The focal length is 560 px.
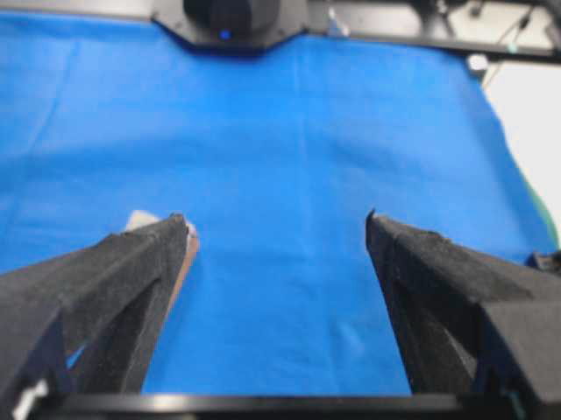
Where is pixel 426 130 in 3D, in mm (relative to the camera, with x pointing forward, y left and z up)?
(624, -175, 85)

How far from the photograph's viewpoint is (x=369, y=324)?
0.438 m

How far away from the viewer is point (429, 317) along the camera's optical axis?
5.25 inches

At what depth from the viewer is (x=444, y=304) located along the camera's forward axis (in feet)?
0.344

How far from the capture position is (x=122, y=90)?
61.1cm

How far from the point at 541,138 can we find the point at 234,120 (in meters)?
0.355

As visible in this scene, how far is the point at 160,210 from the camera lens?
0.494 metres

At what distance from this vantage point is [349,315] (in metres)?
0.442

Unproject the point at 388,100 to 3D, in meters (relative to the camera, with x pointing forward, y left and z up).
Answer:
(0.660, -0.140, 0.126)

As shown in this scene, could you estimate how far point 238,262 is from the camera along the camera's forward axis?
18.32 inches

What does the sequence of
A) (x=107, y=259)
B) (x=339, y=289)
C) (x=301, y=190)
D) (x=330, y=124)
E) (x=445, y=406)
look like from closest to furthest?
(x=445, y=406), (x=107, y=259), (x=339, y=289), (x=301, y=190), (x=330, y=124)

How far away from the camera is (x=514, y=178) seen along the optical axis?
0.584 meters

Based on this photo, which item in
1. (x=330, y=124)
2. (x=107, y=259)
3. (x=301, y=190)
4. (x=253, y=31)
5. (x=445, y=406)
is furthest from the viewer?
(x=253, y=31)

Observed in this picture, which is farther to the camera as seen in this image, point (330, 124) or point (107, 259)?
point (330, 124)

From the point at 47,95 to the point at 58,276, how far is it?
0.537 meters

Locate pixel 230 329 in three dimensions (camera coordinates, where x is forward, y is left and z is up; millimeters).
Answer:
(423, 30, -94)

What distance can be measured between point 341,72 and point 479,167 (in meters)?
0.209

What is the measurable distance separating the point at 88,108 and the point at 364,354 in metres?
0.373

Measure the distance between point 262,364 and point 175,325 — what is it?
2.82 inches

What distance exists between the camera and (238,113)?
606 mm

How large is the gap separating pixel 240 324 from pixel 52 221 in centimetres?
18.5

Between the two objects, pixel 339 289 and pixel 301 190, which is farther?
pixel 301 190

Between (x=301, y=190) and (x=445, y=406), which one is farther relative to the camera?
(x=301, y=190)
